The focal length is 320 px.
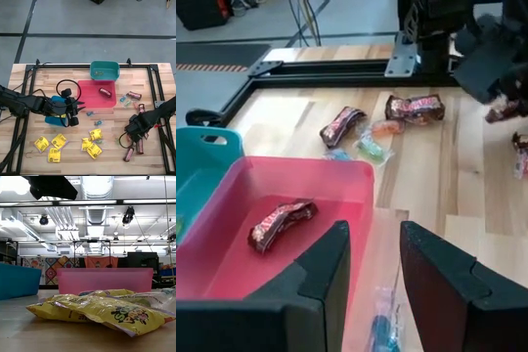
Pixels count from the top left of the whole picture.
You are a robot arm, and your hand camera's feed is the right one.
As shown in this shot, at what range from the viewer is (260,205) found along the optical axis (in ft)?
1.428

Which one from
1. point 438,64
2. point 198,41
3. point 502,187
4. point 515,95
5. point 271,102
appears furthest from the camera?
point 198,41

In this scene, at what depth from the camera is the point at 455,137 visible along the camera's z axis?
0.472m

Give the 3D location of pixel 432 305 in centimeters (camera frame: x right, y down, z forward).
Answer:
(2.0, 3.2, 7.7)

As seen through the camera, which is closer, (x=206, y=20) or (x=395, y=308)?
(x=395, y=308)

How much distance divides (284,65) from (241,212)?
0.401m

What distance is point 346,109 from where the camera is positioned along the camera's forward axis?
52.5cm

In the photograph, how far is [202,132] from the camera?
458mm

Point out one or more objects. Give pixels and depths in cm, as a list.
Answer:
- red bin (241, 256): 38.2 cm

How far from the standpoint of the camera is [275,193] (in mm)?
444

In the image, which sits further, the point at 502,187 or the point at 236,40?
the point at 236,40

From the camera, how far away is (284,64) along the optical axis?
69.5 cm

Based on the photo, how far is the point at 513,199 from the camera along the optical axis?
380 mm

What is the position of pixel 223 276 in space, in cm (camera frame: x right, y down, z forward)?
(-15.2, 11.8, 36.8)

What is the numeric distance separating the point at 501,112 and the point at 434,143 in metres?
0.097

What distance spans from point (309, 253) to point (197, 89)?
3078mm

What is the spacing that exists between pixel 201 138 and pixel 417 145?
0.321 metres

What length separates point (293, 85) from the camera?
2.124 feet
